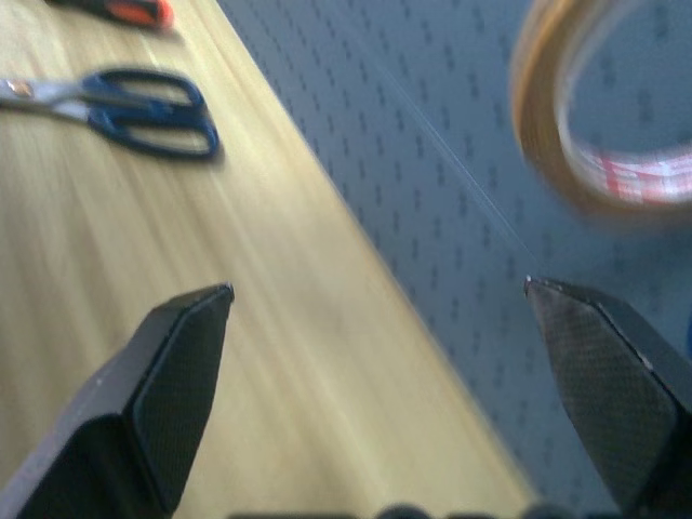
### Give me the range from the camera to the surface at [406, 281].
30.7cm

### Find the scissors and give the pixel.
[142, 106]

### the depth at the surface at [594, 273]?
21.7cm

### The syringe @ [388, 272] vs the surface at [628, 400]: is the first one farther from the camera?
I'd need a view that shows the syringe, and this one doesn't.

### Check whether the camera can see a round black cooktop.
no

